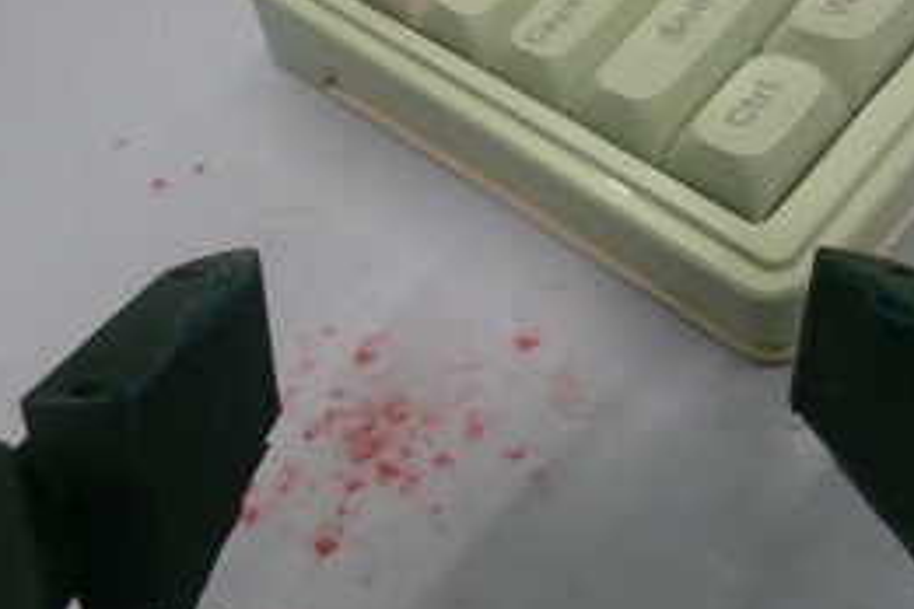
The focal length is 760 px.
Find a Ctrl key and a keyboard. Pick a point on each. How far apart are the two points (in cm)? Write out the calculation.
Ctrl key: at (761, 131), depth ≈ 10.6 cm
Keyboard: at (716, 92), depth ≈ 11.7 cm
Gap across the image ≈ 1.0 cm
Depth gap = 11.7 − 10.6 = 1.1 cm
Straight-line distance = √(gap across the image² + depth gap²) = √(1.0² + 1.1²) = 1.5 cm
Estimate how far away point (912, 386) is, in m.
0.082
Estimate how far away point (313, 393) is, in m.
0.147
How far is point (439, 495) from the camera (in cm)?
13.0
